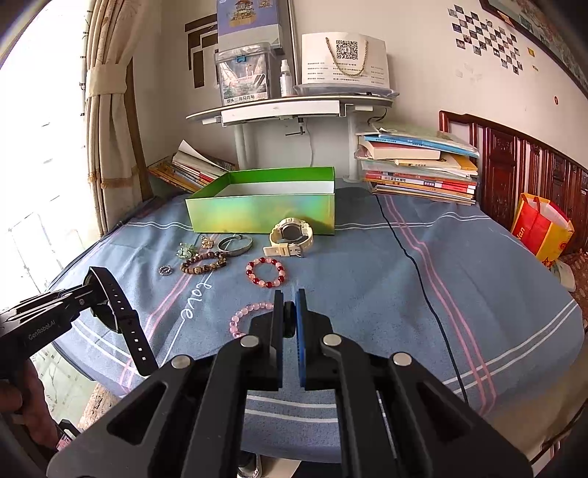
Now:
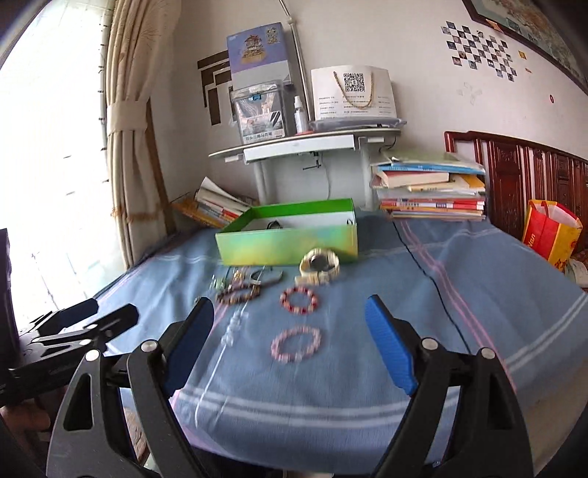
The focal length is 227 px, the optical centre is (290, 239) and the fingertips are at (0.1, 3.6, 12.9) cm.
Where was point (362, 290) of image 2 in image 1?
[336, 265]
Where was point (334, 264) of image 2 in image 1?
[307, 235]
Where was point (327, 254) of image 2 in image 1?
[300, 224]
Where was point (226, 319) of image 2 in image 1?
[188, 290]
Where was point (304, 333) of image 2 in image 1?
[266, 309]
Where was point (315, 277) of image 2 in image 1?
[285, 248]
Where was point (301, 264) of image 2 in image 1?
[272, 234]
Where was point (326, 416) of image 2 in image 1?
[282, 405]
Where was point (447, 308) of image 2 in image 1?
[427, 295]
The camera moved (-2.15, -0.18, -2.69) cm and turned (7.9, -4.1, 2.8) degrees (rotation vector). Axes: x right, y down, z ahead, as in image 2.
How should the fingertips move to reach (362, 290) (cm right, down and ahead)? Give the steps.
Same point in image 1: (336, 265)
Lens distortion: small
Without the rotation = (336, 265) rotated by (-7.9, 4.1, -2.8) degrees = (357, 295)
Shift in x = 357 - 362 = -5 px, too small to triangulate
Depth ≈ 32.6 cm
Right of the camera ≈ 10.9 cm
Down from the camera ≈ 7.7 cm
Offset = (right, down, depth) - fingertips = (10.9, 7.7, 32.6) - (0.1, 3.6, 12.9) = (10.8, 4.1, 19.7) cm
Between the fingers? no
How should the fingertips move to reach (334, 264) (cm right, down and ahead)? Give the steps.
Same point in image 1: (307, 235)
Lens distortion: small
Without the rotation = (307, 235) rotated by (-7.9, 4.1, -2.8) degrees = (324, 265)
Shift in x = 324 - 334 = -10 px
Pixels from centre = 324 - 290 = 34 px
Depth = (focal length * move right - pixels from centre * move ahead) / shift = (227 * (-2.15) - 34 * (-2.69)) / (-10) = (-488.05 - (-91.46)) / (-10) = -396.59 / (-10) = 39.7 cm
Right of the camera = (x - centre x) * depth / focal length = (334 - 290) * 39.7 / 227 = 7.7 cm
Down from the camera = (y - centre y) * depth / focal length = (264 - 239) * 39.7 / 227 = 4.4 cm
Offset = (right, down, depth) - fingertips = (7.7, 4.4, 39.7) - (0.1, 3.6, 12.9) = (7.6, 0.8, 26.8) cm
Between the fingers? no
